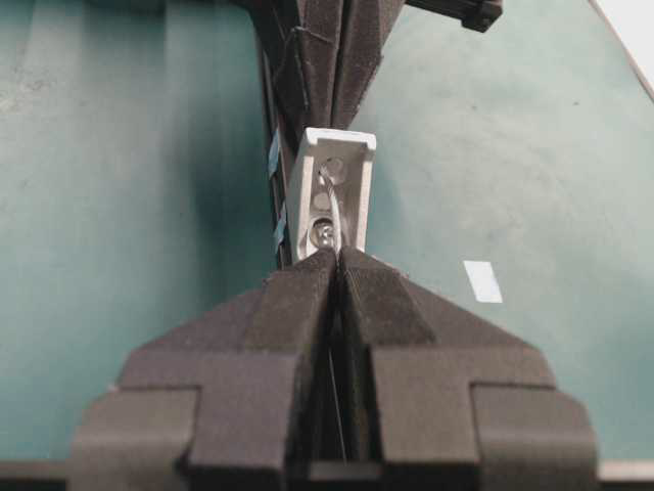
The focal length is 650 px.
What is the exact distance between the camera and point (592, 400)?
0.091 m

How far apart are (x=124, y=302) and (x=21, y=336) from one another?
23 mm

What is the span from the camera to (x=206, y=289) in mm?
205

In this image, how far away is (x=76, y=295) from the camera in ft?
0.637

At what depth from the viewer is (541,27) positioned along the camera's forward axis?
35.4 centimetres

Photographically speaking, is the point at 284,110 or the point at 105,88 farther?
the point at 105,88

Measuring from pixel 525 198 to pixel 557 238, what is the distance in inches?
0.84

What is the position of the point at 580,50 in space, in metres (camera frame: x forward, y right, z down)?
(0.348, 0.142, -0.102)

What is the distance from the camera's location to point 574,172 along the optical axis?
28.3cm

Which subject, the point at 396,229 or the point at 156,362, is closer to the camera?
the point at 156,362

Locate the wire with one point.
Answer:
(336,394)

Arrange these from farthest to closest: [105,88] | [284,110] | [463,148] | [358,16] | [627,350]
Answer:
[463,148] > [105,88] > [284,110] > [358,16] > [627,350]

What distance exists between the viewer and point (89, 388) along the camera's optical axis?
135 mm

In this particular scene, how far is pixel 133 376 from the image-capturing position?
6.4 centimetres

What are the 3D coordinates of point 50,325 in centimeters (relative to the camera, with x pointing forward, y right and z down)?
(11.3, -4.6, 1.5)

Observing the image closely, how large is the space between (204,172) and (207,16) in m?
0.096

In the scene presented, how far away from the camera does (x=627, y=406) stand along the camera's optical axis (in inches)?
3.44

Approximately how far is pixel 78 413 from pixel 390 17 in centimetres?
12.9
